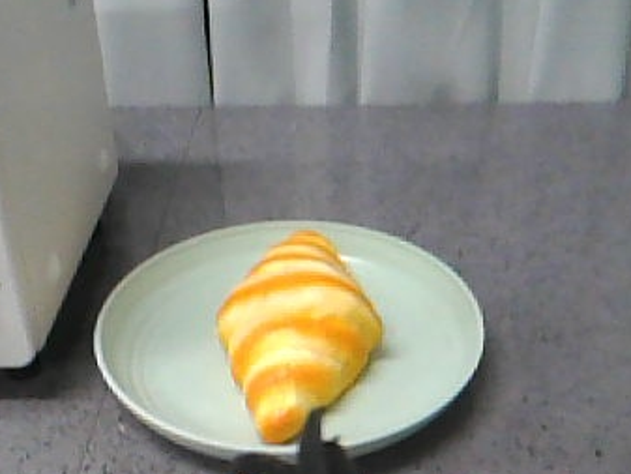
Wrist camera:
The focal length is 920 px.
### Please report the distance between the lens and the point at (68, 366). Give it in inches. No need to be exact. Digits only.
19

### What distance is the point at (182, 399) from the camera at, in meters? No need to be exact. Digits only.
0.45

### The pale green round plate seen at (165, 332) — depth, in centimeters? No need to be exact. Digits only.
49

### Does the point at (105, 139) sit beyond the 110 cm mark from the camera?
no

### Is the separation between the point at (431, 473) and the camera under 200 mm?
no

